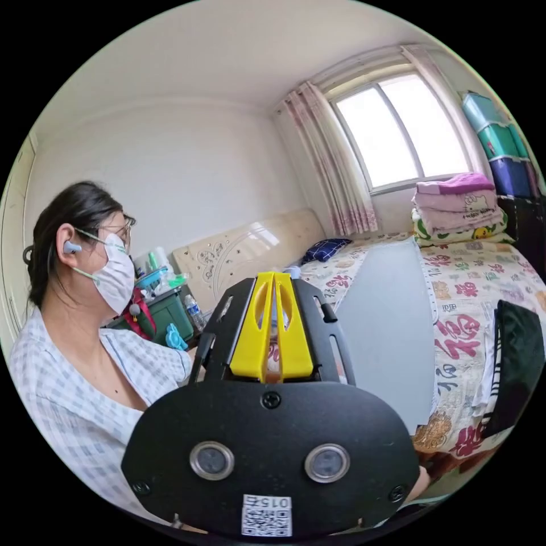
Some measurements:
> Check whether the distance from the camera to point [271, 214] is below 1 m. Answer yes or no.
no
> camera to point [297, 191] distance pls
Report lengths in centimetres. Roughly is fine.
around 265 cm
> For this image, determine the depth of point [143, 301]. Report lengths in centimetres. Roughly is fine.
around 90 cm
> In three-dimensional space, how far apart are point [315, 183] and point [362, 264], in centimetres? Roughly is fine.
around 183 cm
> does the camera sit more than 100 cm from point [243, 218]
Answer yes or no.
yes
